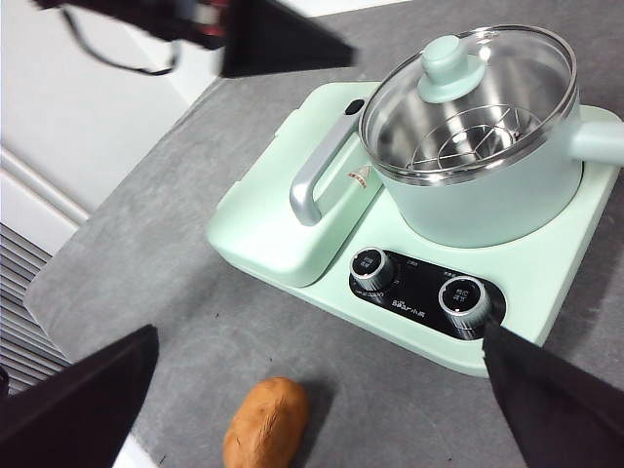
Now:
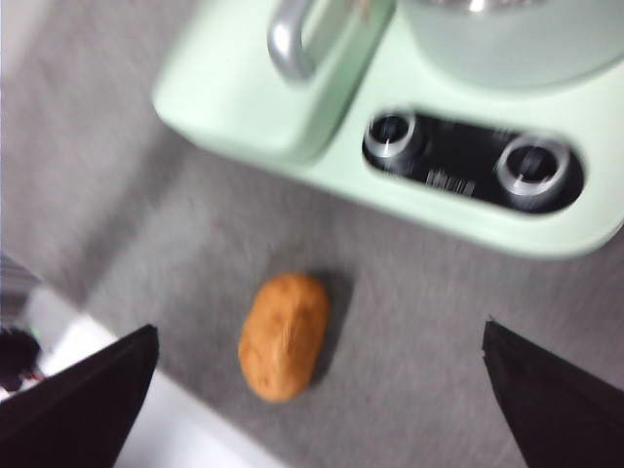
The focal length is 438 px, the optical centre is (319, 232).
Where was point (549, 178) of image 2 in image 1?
[476, 308]
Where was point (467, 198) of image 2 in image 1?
[419, 319]
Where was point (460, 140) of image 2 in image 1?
[420, 277]
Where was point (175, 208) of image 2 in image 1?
[203, 318]
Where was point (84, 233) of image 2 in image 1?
[125, 334]
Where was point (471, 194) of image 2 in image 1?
[423, 317]
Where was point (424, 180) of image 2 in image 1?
[390, 304]
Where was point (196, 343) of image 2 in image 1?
[191, 440]
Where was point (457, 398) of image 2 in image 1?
out of view
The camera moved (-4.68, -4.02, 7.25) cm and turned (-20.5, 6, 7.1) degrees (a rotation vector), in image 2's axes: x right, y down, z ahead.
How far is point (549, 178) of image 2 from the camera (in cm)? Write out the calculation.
Same point in image 1: (476, 308)
Lens distortion: small
Corrected for the turn = (476, 308) rotated by (20.5, -6, -7.1) degrees = (425, 133)
Shift in x = 425 − 549 = -124 px
Pixels from centre = 425 − 319 = 106 px
Depth = (focal length × move right − pixels from centre × move ahead) ÷ shift = (438 × (-4.68) − 106 × 7.25) ÷ (-124) = (-2049.84 − 768.5) ÷ (-124) = -2818.34 ÷ (-124) = 22.7 cm
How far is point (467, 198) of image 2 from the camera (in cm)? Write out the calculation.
Same point in image 1: (419, 319)
Lens distortion: small
Corrected for the turn = (419, 319) rotated by (20.5, -6, -7.1) degrees = (371, 151)
Shift in x = 371 − 467 = -96 px
Pixels from centre = 371 − 319 = 52 px
Depth = (focal length × move right − pixels from centre × move ahead) ÷ shift = (438 × (-4.68) − 52 × 7.25) ÷ (-96) = (-2049.84 − 377) ÷ (-96) = -2426.84 ÷ (-96) = 25.3 cm
